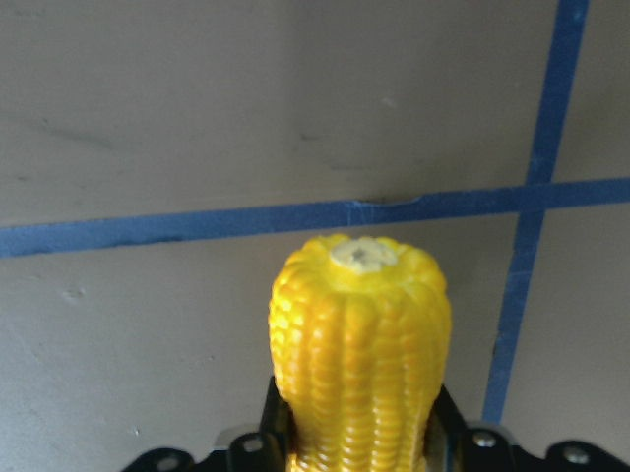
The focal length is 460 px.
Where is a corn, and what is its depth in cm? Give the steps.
Position in the image: (359, 307)
Edge pixels: (271, 353), (446, 353)
Size in the image = 446 - 271 = 175 px
True size: about 4.7 cm
Distance from the camera = focal length * true size / size in the image = 460 * 4.7 / 175 = 12.4 cm
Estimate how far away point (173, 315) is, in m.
0.160
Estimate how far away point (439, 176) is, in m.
0.151
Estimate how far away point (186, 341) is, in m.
0.166
